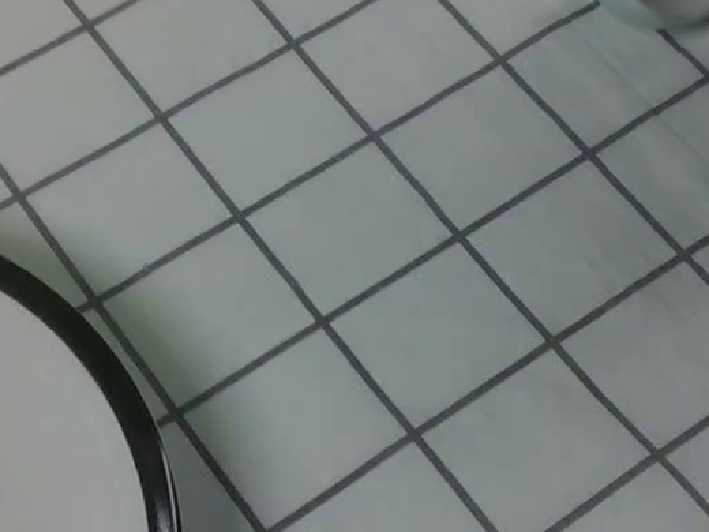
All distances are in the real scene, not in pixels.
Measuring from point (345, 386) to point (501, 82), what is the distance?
0.111 metres

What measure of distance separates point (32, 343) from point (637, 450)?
159 millimetres

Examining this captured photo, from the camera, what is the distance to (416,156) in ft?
1.189

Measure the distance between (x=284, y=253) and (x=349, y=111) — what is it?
0.170 feet

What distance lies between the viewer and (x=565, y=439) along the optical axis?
0.324 metres

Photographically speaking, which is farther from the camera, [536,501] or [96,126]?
[96,126]

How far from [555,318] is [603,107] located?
73 millimetres

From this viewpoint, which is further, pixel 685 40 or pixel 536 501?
pixel 685 40

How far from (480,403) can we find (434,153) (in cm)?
7.9

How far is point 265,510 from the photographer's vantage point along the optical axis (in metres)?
0.306

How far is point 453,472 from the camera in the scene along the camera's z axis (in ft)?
1.038

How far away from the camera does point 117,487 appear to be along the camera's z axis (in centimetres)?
29.0

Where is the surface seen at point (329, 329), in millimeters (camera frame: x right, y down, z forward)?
(-7, 17, 332)

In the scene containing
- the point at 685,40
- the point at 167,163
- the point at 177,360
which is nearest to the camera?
the point at 177,360

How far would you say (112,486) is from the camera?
0.955 feet

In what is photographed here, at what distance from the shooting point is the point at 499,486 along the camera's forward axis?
31.6 centimetres

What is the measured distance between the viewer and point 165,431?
313 millimetres

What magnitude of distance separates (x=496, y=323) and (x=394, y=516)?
0.063 m

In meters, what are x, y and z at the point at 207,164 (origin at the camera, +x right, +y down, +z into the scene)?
(-0.042, -0.029, 0.353)

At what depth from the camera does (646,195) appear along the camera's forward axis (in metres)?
0.364

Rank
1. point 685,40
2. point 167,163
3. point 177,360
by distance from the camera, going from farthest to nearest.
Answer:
point 685,40, point 167,163, point 177,360

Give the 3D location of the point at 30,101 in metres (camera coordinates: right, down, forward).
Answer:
(-0.094, -0.048, 0.357)

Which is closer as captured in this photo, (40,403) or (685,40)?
(40,403)
